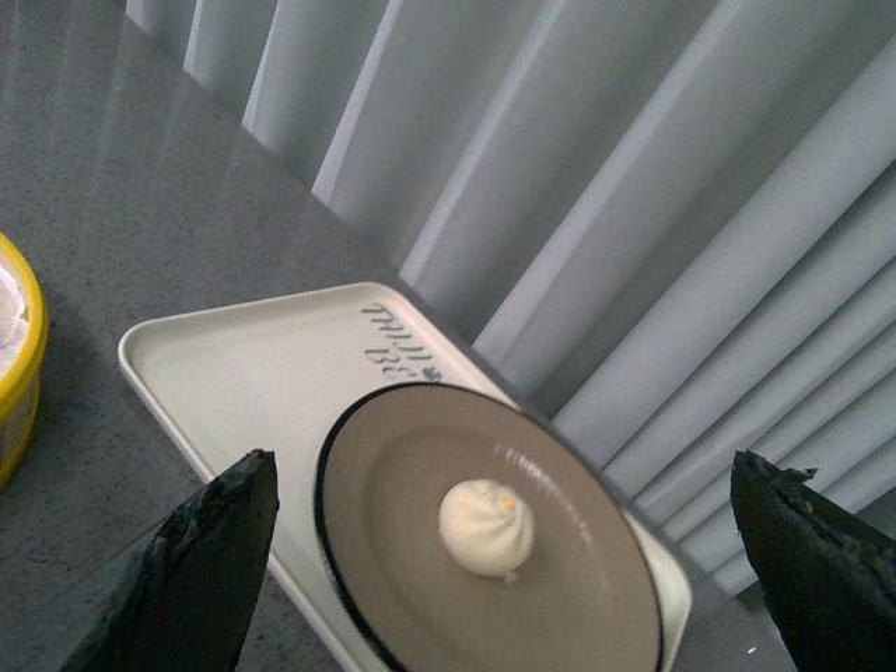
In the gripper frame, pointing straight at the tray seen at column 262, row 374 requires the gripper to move down.
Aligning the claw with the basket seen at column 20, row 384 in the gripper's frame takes 7.4 inches left and 2.4 inches down.
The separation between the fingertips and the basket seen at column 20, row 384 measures 8.9 inches.
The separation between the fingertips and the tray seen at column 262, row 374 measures 13.1 inches.
